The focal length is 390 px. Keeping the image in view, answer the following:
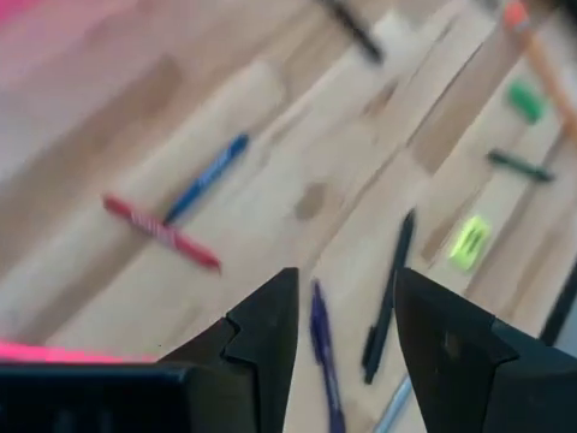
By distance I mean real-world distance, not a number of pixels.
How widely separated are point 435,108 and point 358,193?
12.2 cm

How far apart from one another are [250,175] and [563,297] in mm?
337

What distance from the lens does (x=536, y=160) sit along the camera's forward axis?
39.1 cm

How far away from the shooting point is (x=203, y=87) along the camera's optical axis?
0.298m

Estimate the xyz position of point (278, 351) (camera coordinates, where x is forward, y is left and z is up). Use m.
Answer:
(0.075, 0.002, -0.026)

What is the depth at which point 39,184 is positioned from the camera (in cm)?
25.6

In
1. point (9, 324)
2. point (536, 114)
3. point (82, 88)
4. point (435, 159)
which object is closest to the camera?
point (9, 324)

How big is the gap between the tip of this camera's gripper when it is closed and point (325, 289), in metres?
0.196

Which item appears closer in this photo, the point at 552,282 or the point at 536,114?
the point at 552,282

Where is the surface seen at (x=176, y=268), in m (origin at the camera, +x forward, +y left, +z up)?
(0.272, 0.076, -0.036)

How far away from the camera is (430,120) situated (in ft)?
1.172

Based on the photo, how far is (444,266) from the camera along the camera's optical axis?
13.22 inches

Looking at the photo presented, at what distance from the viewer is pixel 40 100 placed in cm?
26.4

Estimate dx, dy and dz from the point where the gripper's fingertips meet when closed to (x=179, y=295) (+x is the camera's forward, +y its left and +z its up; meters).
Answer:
(0.162, 0.092, -0.033)

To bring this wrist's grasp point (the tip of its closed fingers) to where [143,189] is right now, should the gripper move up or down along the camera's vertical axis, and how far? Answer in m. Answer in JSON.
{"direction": "up", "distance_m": 0.039}

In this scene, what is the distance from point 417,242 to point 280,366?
0.278 m

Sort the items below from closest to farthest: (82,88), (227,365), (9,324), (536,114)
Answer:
(227,365) → (9,324) → (82,88) → (536,114)

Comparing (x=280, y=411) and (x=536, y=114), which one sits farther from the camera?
(x=536, y=114)

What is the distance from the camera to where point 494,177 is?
0.370 meters

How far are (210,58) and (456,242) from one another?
0.851ft

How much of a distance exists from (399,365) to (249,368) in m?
0.286

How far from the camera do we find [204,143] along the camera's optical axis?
291 millimetres

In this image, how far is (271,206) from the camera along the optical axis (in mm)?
298

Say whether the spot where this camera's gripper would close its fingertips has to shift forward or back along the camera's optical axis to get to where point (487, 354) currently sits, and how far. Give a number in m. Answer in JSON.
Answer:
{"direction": "back", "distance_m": 0.049}

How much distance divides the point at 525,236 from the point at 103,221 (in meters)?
0.373

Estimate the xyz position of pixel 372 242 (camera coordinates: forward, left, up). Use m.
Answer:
(0.319, -0.069, -0.021)

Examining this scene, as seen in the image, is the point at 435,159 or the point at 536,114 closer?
the point at 435,159
